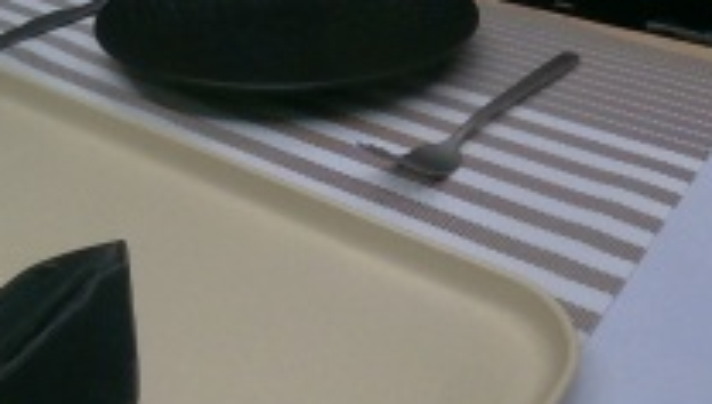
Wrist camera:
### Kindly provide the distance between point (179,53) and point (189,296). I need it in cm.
19.2 cm

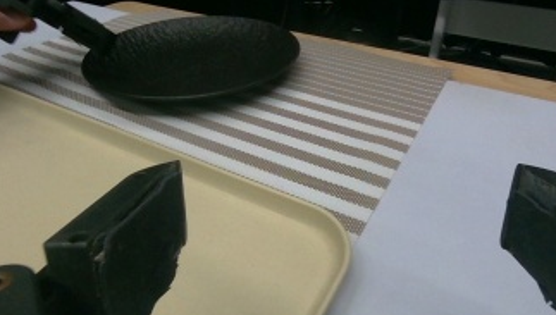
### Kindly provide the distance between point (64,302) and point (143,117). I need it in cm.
27.7 cm

